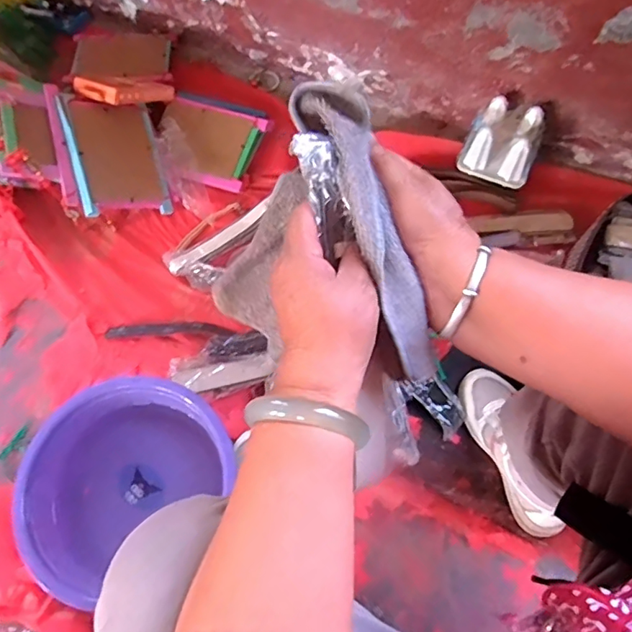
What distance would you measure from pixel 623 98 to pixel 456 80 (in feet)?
0.897

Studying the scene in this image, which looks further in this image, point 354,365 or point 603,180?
point 603,180

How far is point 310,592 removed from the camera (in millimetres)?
262

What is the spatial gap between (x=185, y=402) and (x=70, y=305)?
1.095ft

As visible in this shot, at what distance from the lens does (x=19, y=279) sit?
0.938 metres

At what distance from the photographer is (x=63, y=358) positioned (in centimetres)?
88.1

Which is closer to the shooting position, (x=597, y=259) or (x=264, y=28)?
(x=597, y=259)

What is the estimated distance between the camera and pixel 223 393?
837 mm

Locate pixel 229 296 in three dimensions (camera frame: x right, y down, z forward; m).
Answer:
(-0.074, -0.017, 0.443)

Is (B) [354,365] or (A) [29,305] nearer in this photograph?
(B) [354,365]

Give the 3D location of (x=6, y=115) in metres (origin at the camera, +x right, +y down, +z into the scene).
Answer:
(-0.518, -0.336, 0.870)

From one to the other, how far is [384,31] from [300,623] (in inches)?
36.95

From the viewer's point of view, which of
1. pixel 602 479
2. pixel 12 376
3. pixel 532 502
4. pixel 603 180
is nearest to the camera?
pixel 602 479

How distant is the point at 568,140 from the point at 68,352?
96.3 centimetres

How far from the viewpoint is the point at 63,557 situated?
2.270 ft

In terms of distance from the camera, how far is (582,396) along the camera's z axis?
31.3 cm

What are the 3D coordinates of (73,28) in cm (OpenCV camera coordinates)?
(-56.1, -66.5, 120.0)

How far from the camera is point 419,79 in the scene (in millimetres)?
979

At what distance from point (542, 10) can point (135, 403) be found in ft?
2.767

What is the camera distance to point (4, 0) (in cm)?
114.0

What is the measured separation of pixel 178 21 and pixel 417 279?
106.3cm

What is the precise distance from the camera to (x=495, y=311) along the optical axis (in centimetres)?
31.0

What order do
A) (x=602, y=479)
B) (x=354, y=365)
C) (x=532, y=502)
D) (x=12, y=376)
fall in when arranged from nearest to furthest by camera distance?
1. (x=354, y=365)
2. (x=602, y=479)
3. (x=532, y=502)
4. (x=12, y=376)
